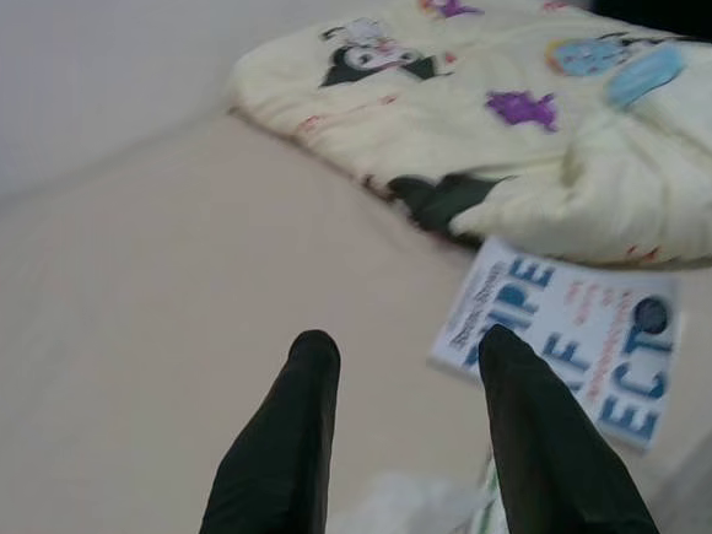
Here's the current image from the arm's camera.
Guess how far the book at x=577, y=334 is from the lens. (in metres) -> I'd say 0.437 m.
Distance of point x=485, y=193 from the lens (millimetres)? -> Roughly 547 mm from the viewpoint.
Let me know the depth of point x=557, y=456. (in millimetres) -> Depth: 68 mm.
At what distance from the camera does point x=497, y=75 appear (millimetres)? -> It's about 744 mm away.
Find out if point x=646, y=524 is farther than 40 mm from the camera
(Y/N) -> Y.
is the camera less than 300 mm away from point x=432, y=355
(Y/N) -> N.
